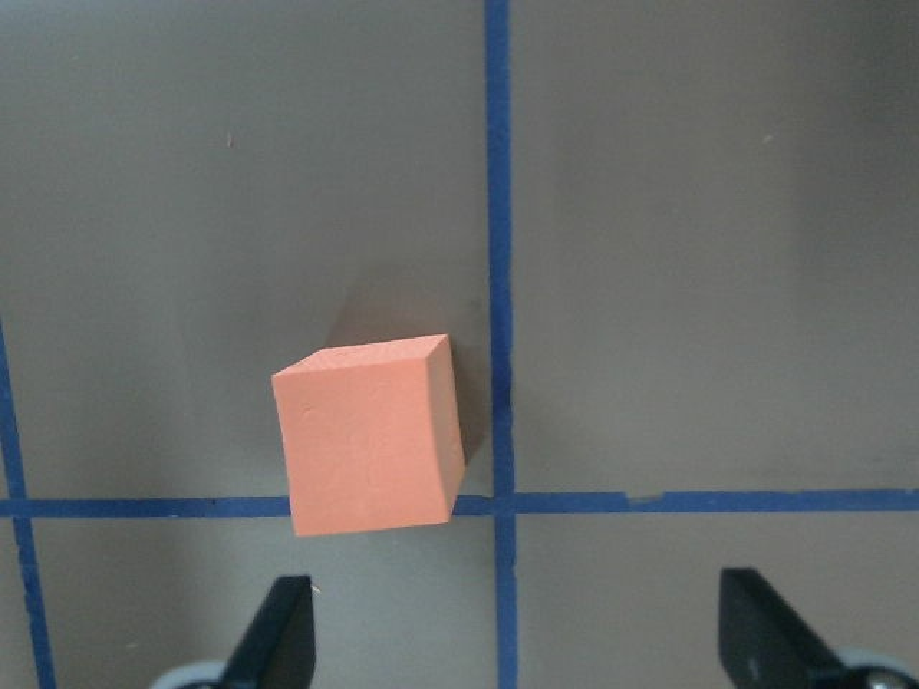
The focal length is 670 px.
finger alignment to the orange block at (368, 416) (metres; count right and down as positive) = [-0.046, -0.025]
forward gap from the jaw tips along the gripper's axis to the orange block at (368, 416) (metres) = 0.079
